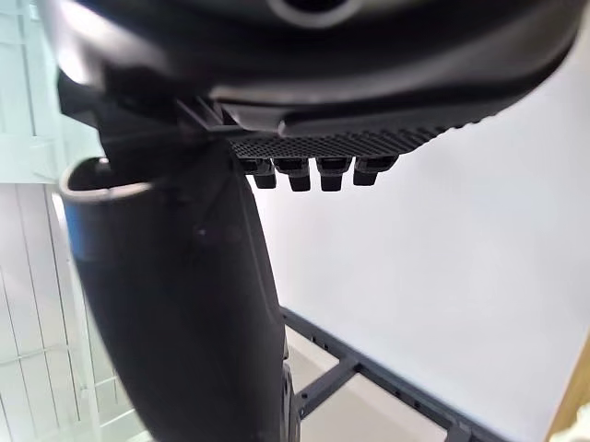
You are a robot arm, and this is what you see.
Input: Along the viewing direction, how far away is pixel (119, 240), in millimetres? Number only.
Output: 41
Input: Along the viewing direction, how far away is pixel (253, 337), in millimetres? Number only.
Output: 62
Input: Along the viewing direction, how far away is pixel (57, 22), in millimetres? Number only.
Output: 37
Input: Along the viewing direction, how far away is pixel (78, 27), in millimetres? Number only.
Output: 37
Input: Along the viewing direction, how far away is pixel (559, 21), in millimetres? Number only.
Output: 42
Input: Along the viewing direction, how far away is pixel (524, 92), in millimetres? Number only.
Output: 54
